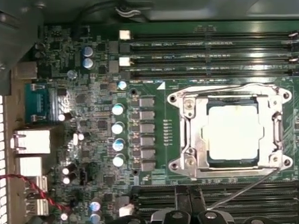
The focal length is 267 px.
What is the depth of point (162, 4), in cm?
18.9
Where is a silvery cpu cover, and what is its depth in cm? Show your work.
Pixel: (191, 125)
Edges: (180, 133), (282, 128)
Size in pixels = sqrt((282 - 180)^2 + (133 - 128)^2) = 102 px
Physical size ≈ 8.3 cm
Depth = focal length * physical size / size in pixels = 267 * 8.3 / 102 = 21.7 cm
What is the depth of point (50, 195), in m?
0.21
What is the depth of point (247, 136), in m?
0.21
